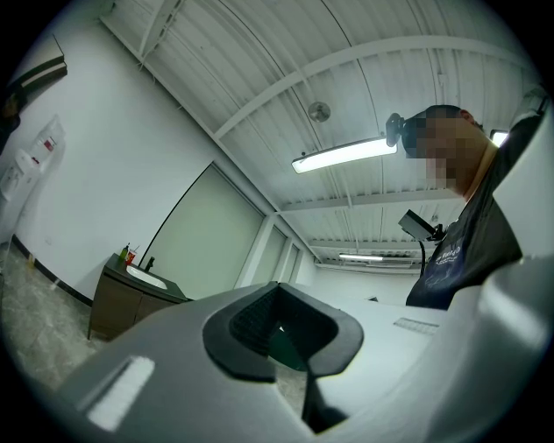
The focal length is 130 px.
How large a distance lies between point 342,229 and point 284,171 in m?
1.962

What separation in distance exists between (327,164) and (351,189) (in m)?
0.837

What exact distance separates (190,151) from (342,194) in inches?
96.12

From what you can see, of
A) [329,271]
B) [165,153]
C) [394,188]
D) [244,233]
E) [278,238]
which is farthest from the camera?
[329,271]

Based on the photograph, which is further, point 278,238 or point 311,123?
point 278,238

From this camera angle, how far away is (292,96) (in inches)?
43.23

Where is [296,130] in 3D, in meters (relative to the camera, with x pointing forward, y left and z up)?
(1.436, -0.245, 1.138)

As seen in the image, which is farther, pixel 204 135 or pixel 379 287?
pixel 379 287

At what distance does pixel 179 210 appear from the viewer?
60.81 inches

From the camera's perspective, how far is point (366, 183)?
5.610ft

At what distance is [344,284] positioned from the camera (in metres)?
4.069

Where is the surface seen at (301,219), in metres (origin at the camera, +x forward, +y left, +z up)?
(3.180, -0.585, 0.053)

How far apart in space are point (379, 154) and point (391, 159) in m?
0.470

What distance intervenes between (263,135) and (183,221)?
162.1cm

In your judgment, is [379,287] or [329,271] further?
[329,271]

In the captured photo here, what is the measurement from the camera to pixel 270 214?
2.859 m

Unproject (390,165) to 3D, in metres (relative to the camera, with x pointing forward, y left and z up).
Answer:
(1.326, -1.471, 0.717)

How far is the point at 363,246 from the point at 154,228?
404.8cm

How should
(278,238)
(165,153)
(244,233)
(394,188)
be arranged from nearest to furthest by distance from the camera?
(165,153) → (394,188) → (244,233) → (278,238)

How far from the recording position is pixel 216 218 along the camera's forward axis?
1.996m

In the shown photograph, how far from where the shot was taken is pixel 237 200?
2.345 m

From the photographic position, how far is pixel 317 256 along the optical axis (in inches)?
177.15

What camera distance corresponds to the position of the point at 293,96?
3.588ft
